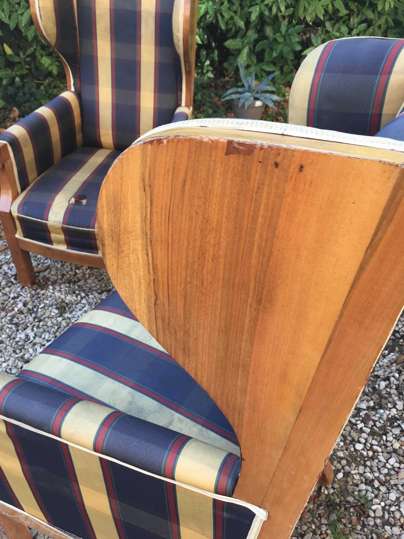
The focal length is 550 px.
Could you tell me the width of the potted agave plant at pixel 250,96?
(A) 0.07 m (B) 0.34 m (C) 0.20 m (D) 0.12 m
B
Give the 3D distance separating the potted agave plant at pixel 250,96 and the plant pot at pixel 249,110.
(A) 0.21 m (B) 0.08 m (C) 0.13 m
B
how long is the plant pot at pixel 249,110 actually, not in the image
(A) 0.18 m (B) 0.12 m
A
